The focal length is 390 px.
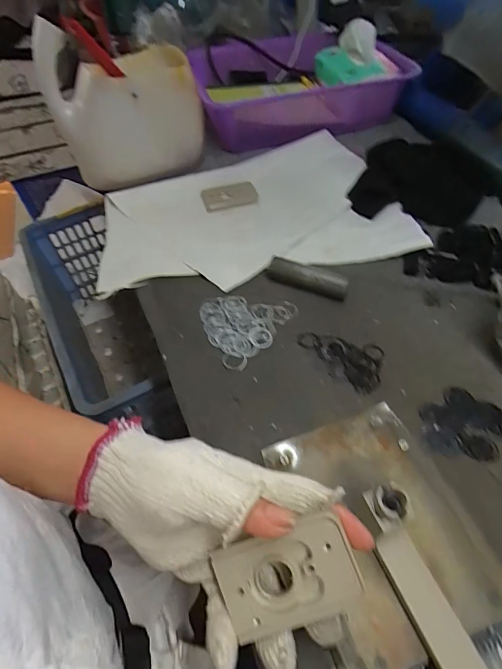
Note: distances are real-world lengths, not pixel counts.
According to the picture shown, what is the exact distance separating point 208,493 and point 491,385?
0.295m

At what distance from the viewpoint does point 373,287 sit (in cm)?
44.3

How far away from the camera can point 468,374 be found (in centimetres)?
37.2

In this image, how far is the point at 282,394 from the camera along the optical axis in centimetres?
36.6

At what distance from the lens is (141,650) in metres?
0.271

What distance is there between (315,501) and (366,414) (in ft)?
0.404

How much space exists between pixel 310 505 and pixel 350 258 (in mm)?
326

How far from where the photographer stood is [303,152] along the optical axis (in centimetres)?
59.4

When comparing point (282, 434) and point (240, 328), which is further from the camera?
point (240, 328)

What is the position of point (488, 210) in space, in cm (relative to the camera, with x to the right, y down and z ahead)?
(31.3, -16.4, 51.9)

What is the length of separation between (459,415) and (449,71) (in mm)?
588

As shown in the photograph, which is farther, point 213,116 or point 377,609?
point 213,116

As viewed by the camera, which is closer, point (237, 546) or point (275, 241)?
point (237, 546)

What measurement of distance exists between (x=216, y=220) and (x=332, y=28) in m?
0.518

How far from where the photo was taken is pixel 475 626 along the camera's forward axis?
24.1 centimetres

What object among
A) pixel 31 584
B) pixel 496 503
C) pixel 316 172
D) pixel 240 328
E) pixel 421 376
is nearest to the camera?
pixel 31 584

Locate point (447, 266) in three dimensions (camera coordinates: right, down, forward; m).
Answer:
(0.228, -0.079, 0.457)

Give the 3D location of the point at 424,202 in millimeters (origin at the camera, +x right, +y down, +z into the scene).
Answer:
(247, -187, 558)

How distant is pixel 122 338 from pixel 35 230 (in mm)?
276

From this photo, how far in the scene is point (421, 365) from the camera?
0.381 metres

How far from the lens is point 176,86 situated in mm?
541

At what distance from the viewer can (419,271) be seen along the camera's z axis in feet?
1.487

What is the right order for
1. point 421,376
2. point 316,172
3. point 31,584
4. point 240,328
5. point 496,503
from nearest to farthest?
point 31,584 → point 496,503 → point 421,376 → point 240,328 → point 316,172
